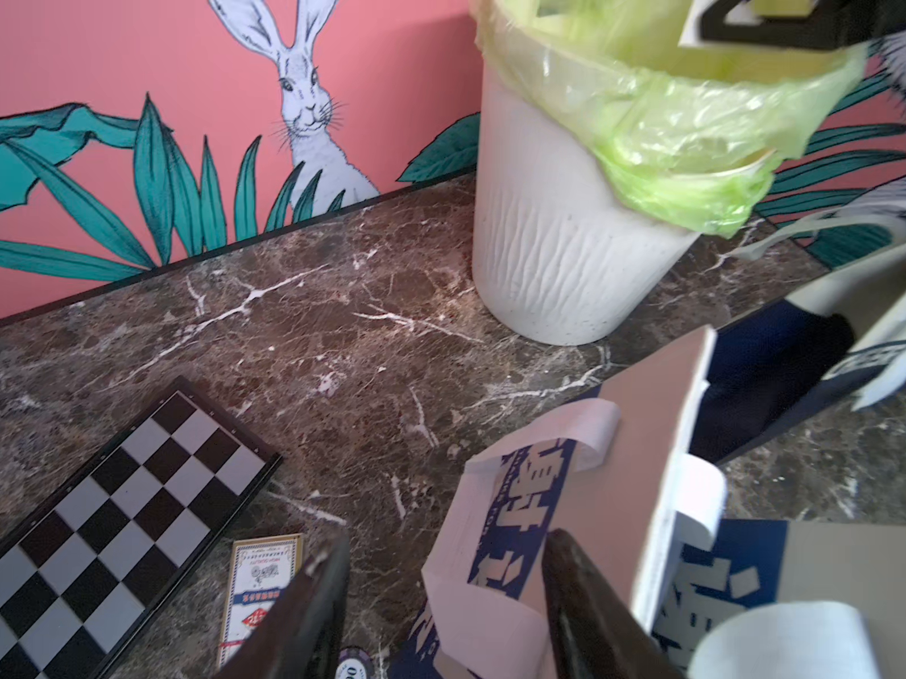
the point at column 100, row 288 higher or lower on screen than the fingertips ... Higher
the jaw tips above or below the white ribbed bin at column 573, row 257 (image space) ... Below
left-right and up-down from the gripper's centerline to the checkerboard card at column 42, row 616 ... Left 311 mm; down 234 mm
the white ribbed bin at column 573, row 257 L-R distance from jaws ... Right 119 mm
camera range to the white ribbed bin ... 344 mm
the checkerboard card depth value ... 298 mm
